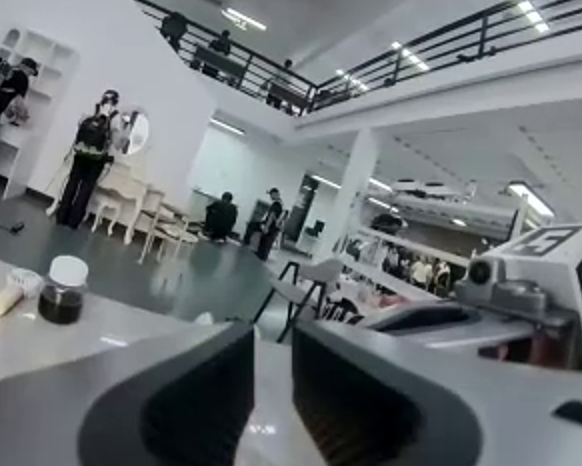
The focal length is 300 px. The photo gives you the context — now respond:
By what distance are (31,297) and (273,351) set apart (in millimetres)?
520

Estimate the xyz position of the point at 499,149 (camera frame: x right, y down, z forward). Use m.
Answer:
(2.423, -0.878, 3.042)

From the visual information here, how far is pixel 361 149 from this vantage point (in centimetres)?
368.4

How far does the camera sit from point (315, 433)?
0.105 metres

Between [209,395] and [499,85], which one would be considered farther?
[499,85]

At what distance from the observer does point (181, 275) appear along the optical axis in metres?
3.283

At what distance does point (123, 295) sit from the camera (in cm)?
226.0

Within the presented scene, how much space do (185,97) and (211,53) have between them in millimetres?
1941

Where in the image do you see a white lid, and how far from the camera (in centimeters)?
[69,267], 44.0 centimeters

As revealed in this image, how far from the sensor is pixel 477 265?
21.1 centimetres

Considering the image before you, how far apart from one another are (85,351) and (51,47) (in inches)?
168.16

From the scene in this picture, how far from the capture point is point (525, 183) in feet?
10.582

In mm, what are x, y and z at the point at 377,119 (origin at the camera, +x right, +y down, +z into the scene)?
(1112, -1414, 3565)

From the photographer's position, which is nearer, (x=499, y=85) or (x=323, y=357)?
(x=323, y=357)

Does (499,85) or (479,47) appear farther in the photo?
(479,47)

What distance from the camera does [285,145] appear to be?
5.594 metres

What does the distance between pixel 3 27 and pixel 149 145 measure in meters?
2.596

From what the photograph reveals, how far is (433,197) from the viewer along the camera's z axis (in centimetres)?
274.6
